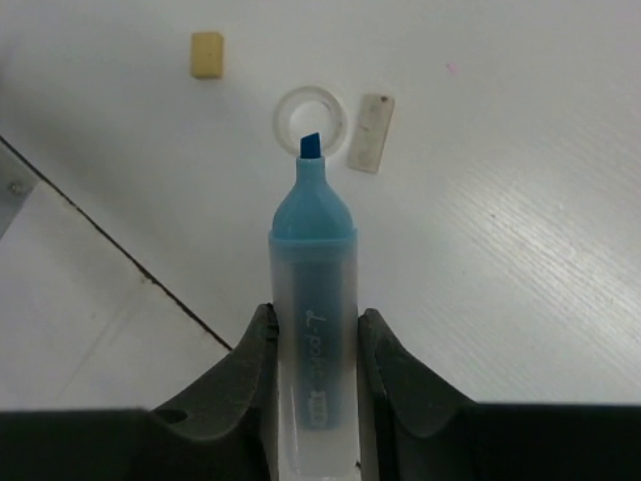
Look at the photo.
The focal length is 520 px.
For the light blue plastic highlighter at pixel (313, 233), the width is 0.9 inches.
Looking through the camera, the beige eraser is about 15.0 inches away.
